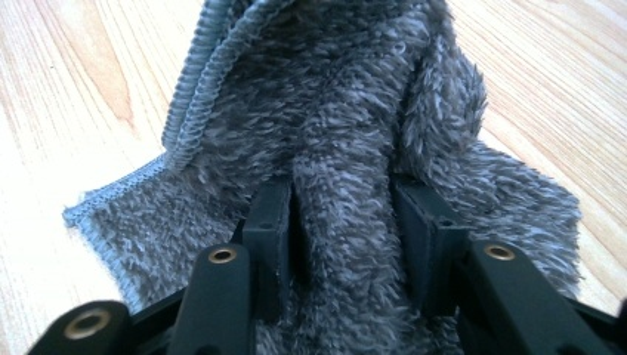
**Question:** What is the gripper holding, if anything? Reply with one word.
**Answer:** Cloth

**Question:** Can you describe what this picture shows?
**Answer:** A black two-fingered gripper is pinching a fluffy grey cloth with blue-grey stitched edges on a light wood-grain surface.

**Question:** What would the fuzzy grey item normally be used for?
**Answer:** Wiping and cleaning

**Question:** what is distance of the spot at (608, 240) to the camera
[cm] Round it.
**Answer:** 12

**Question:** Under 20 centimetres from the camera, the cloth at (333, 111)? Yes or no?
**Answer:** yes

